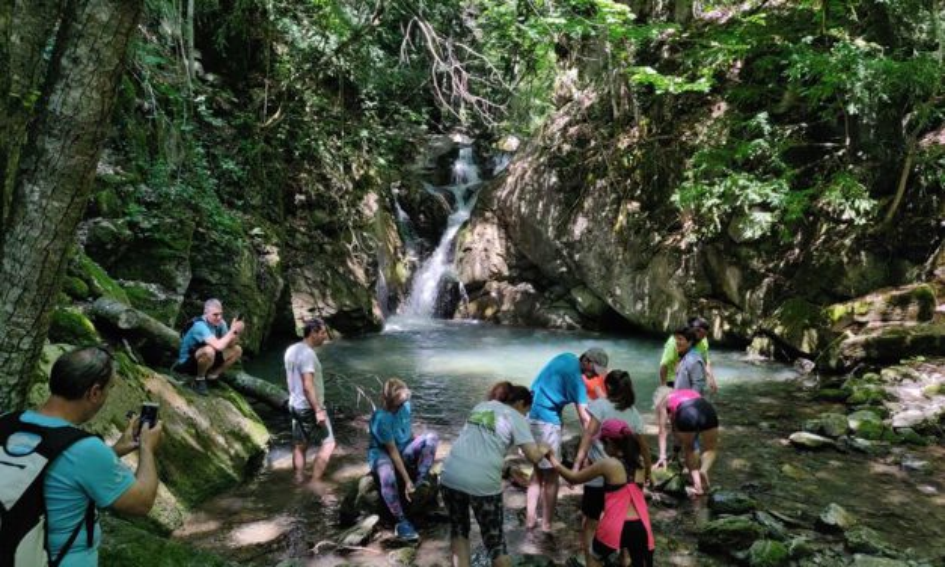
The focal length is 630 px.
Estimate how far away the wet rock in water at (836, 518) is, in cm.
558.6
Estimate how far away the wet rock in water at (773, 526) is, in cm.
548.4
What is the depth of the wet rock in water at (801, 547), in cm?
498.0
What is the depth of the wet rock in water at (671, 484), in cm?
638.3
